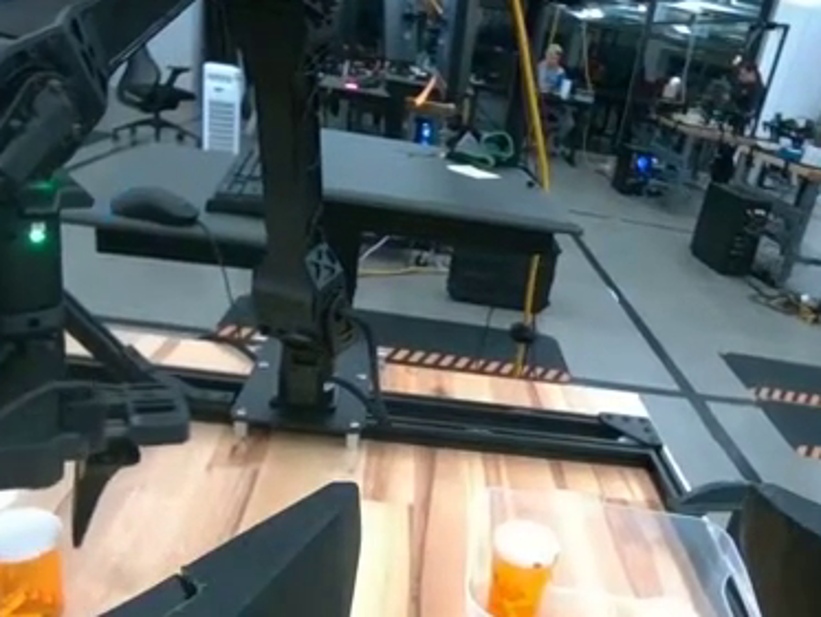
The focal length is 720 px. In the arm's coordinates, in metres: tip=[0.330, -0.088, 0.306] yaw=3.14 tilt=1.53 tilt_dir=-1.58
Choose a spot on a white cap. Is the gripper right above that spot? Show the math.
White cap: at (16, 536)
Where the gripper would land: below the image
Gap right in the image ≈ -0.257 m
Gap up in the image ≈ 0.267 m
Image right, in the arm's axes = (cos(yaw), sin(yaw)) = (cos(3.14), sin(3.14)) = (-1.000, 0.002)
Image up, in the arm's axes = (-sin(yaw), cos(yaw)) = (-0.002, -1.000)
Move = gap right × image right + gap up × image up = -0.257 × (-1.000, 0.002) + 0.267 × (-0.002, -1.000) = (0.256, -0.268) m
Target = tip + move = (0.330, -0.088) + (0.256, -0.268) = (0.586, -0.356) m
Distance to move = √(0.256² + (-0.268)²) = 0.371 m
Lined up (within 0.02 m)? 0.371 ≥ 0.02, so no
